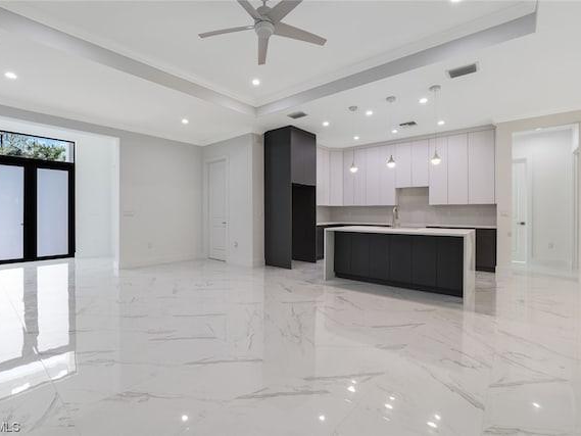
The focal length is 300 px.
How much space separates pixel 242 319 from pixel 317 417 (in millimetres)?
1623

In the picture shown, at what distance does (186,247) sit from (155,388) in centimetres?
536

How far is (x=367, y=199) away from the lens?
7.59 meters

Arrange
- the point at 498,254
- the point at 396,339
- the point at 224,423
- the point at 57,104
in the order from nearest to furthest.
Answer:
the point at 224,423, the point at 396,339, the point at 57,104, the point at 498,254

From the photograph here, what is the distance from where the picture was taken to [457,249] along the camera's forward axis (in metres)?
3.87

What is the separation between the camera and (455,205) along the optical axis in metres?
6.69

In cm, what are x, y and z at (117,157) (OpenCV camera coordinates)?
(-344, -120, 590)

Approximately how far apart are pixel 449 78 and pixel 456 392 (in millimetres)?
3558

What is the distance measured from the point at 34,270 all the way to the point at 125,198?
2.13 meters

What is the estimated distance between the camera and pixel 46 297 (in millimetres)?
3837

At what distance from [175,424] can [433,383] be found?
158 cm

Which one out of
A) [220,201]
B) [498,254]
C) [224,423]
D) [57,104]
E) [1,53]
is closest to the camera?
[224,423]

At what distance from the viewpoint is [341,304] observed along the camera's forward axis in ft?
12.1

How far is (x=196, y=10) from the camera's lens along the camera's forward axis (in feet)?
9.43

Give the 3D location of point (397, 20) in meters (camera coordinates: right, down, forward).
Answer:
(1.08, -1.99, 3.10)

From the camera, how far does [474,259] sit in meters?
5.51

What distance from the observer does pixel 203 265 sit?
20.4 ft

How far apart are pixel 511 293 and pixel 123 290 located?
17.7 feet

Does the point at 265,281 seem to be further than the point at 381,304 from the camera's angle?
Yes

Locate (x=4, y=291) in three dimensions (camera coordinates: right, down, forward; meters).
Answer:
(-4.00, 1.03, 4.07)

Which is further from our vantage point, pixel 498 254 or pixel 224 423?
pixel 498 254

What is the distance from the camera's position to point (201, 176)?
23.9 ft

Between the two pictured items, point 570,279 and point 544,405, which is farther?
point 570,279
